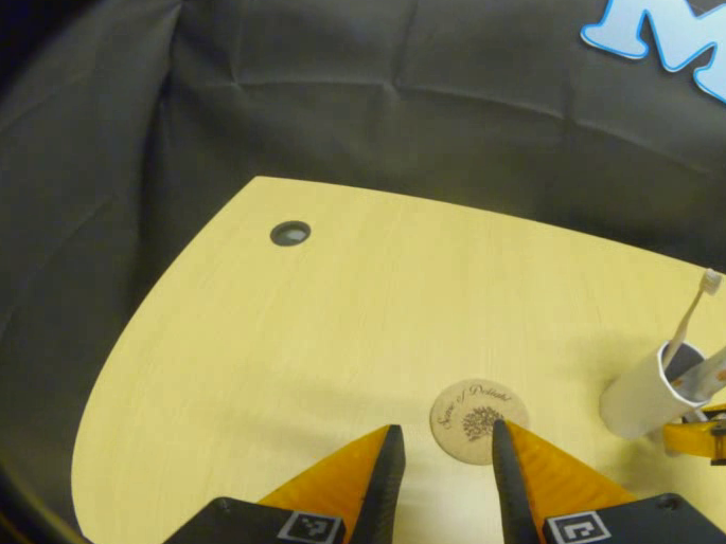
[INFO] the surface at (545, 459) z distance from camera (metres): 0.092
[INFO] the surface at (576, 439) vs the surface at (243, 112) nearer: surface at (576, 439)
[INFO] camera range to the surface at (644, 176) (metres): 0.447
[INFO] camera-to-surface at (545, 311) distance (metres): 0.362
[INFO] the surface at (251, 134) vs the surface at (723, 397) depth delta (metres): 0.468
